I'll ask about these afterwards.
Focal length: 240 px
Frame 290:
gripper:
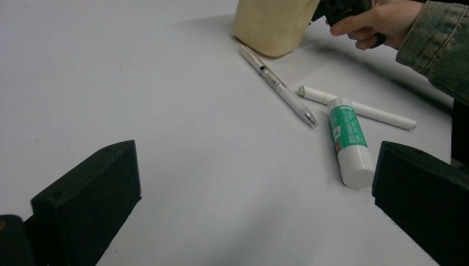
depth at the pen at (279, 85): 26 cm.
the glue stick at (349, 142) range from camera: 20 cm.
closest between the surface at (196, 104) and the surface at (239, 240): The surface at (239, 240).
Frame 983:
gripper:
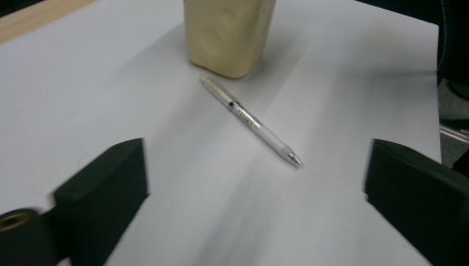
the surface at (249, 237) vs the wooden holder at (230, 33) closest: The surface at (249, 237).
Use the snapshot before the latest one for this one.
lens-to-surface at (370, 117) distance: 28 cm.
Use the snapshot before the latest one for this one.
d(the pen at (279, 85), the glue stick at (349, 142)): 10 cm.
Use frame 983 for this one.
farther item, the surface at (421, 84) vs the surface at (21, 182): The surface at (421, 84).
